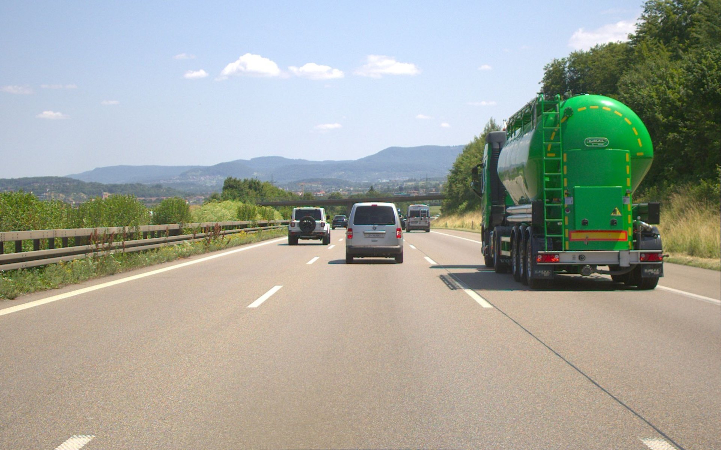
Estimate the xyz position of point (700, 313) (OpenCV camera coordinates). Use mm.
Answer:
(5063, 1367, 19002)

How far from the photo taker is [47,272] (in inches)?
976

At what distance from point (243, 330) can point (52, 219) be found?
1771cm

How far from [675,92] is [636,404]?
214 feet

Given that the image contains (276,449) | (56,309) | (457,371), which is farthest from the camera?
(56,309)

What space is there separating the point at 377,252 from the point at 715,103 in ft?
95.4

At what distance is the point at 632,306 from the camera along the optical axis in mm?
20123

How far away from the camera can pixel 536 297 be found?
23.6 meters

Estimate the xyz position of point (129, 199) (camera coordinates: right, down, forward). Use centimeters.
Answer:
(-645, -59, 3627)

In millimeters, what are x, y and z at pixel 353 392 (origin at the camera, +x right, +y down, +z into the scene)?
(-40, 1429, 10726)

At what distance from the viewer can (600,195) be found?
23561 mm

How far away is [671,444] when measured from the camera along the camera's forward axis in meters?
8.40

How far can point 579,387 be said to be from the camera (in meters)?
11.1

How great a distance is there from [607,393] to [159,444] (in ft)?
13.9

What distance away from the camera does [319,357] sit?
525 inches

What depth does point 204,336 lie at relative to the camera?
1532 centimetres

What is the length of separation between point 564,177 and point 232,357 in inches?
468

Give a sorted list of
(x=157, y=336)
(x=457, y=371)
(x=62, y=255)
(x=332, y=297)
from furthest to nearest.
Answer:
1. (x=62, y=255)
2. (x=332, y=297)
3. (x=157, y=336)
4. (x=457, y=371)

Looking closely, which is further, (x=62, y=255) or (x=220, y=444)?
(x=62, y=255)

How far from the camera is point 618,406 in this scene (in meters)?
10.0

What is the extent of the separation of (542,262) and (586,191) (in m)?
1.75

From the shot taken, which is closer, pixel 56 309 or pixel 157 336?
pixel 157 336

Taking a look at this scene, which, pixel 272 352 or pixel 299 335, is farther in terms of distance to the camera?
pixel 299 335
